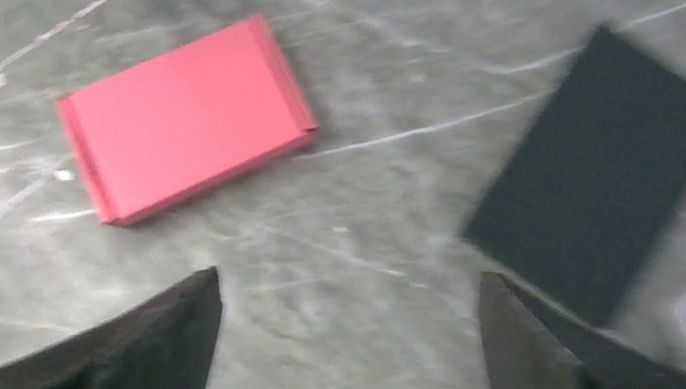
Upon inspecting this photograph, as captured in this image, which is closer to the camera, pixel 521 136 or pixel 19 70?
pixel 521 136

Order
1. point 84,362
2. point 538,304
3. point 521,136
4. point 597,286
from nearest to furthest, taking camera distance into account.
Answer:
point 84,362 → point 538,304 → point 597,286 → point 521,136

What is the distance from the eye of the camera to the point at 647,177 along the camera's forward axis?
0.33 m

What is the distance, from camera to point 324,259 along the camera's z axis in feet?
1.15

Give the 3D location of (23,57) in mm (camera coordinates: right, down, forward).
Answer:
(-202, -87, 380)

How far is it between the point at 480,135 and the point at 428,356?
14.0cm

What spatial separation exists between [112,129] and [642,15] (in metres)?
0.34

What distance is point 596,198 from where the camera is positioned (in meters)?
0.33

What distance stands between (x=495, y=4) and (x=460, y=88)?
0.207ft

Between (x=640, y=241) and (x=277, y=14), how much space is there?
263mm

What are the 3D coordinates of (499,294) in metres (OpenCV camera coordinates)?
(0.033, 0.021, 0.121)

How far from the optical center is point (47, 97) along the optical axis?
1.230ft

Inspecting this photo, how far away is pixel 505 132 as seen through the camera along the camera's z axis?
365 mm

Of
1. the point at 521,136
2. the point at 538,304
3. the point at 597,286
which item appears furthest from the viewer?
the point at 521,136

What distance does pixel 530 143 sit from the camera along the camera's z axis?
0.34m

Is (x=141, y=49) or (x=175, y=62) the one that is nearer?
(x=175, y=62)

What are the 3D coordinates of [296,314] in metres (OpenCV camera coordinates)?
(-0.027, 0.071, 0.346)

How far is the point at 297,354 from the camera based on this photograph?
0.34 meters

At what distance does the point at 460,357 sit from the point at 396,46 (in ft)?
0.65

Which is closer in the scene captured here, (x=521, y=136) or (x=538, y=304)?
(x=538, y=304)

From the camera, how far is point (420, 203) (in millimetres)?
357

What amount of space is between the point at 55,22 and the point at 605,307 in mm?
380

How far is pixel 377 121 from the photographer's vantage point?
1.207 ft
